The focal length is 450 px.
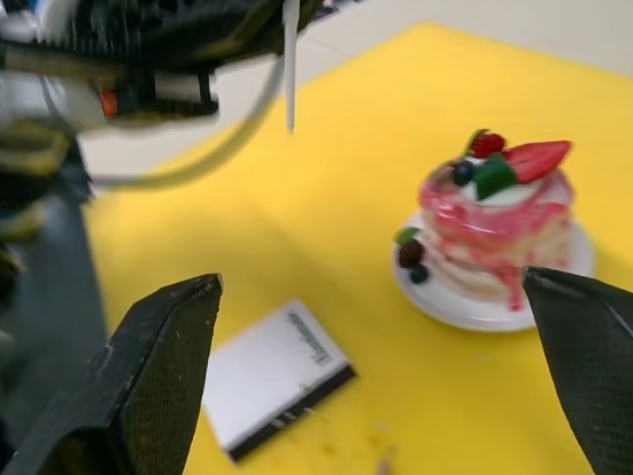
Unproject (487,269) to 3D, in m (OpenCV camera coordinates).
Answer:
(0.093, 0.017, 0.240)

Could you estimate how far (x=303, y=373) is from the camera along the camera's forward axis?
260 millimetres

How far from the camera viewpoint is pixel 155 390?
0.220 ft

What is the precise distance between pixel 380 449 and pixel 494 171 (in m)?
0.15

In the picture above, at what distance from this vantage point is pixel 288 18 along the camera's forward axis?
0.366 feet

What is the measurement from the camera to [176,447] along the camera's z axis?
74mm

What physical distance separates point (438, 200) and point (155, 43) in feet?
0.54

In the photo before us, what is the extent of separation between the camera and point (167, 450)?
71mm

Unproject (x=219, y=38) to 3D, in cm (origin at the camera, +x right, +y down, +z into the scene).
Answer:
(-2.7, -5.5, 12.5)

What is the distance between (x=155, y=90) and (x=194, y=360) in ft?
0.34

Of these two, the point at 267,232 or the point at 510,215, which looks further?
the point at 267,232

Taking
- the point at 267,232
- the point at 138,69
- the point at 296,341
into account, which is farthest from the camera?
the point at 267,232

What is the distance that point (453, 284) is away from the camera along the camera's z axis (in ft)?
0.86

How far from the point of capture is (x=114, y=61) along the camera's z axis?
14.4cm

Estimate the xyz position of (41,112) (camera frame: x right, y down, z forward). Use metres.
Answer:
(-0.139, -0.063, 0.232)

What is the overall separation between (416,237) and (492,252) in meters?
0.07

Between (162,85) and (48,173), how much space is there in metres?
0.18

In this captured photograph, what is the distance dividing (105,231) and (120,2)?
0.31 metres

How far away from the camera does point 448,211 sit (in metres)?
0.24

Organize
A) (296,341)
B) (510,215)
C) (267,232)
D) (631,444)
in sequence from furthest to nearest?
(267,232)
(296,341)
(510,215)
(631,444)

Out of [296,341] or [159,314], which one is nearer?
[159,314]

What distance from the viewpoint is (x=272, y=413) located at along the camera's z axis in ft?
0.81

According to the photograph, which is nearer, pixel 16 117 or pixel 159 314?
pixel 159 314
